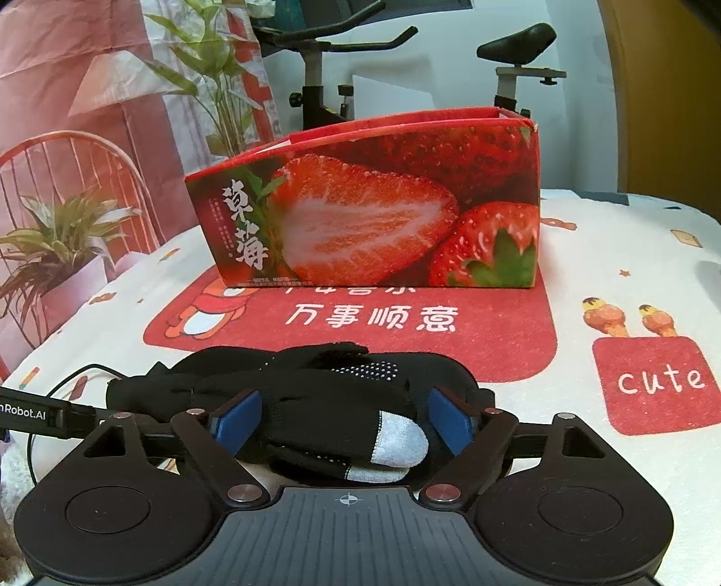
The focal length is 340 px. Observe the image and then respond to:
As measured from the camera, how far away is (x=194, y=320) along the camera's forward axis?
0.31 m

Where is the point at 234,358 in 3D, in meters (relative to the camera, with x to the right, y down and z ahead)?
(-0.075, 0.029, 0.217)

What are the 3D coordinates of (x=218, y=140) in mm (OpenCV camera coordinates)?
(-303, -412, 681)

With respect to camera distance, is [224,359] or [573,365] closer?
[573,365]

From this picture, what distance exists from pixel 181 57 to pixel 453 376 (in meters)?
0.82

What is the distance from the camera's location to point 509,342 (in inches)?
7.64

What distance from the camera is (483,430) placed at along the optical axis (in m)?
0.09

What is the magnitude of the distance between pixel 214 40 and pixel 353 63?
59.8 centimetres

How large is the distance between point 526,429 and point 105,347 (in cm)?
39.4

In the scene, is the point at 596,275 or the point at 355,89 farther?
the point at 355,89

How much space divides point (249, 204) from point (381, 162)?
0.12 meters

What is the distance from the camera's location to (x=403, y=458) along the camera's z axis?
0.419 ft

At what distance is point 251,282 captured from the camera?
330mm

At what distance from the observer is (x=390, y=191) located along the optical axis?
22.5 centimetres

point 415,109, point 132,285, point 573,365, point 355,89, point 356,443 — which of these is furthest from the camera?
point 415,109

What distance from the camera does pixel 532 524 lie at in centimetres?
4.7

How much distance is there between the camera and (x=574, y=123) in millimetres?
764

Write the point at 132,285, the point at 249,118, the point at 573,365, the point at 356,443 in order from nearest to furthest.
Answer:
the point at 356,443 → the point at 573,365 → the point at 132,285 → the point at 249,118

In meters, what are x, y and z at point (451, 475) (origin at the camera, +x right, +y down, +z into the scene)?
(0.023, 0.036, 0.066)

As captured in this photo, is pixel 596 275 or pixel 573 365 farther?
pixel 596 275

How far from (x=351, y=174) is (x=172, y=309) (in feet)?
0.81

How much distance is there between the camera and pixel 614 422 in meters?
0.12

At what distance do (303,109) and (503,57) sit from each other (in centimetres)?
62.3
